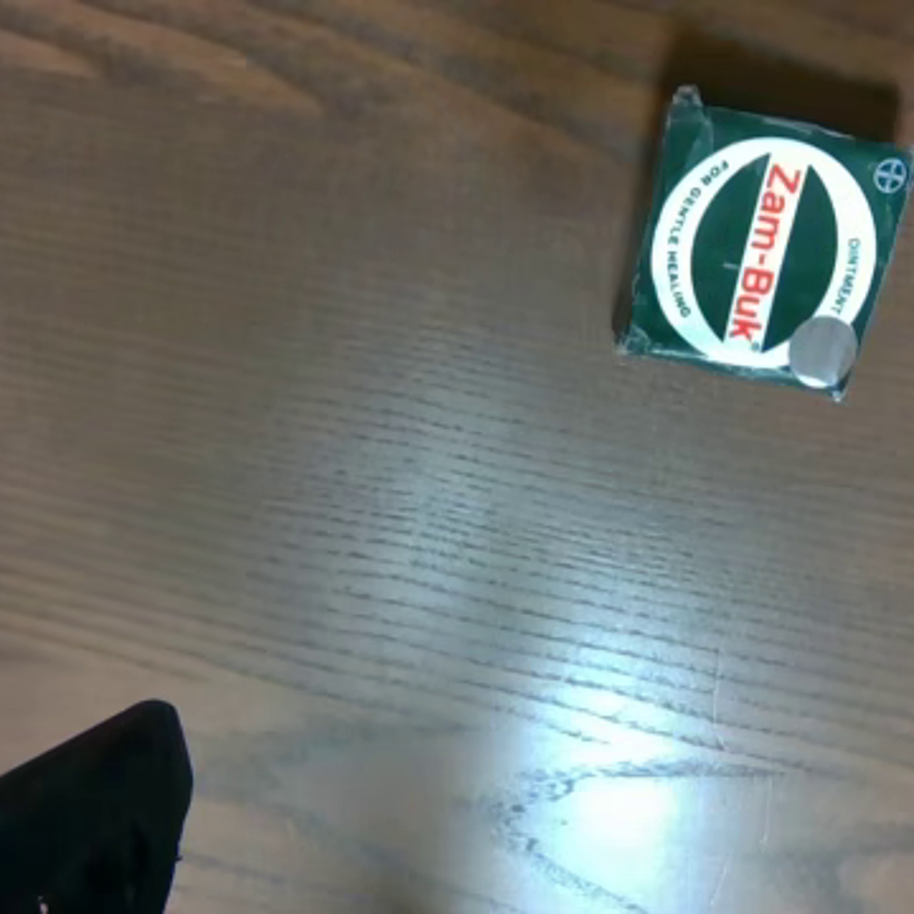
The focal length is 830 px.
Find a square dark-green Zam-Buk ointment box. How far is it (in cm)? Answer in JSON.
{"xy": [778, 201], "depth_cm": 20.0}
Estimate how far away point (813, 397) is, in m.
0.24
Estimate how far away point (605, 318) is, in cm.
23.3
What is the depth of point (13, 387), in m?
0.24
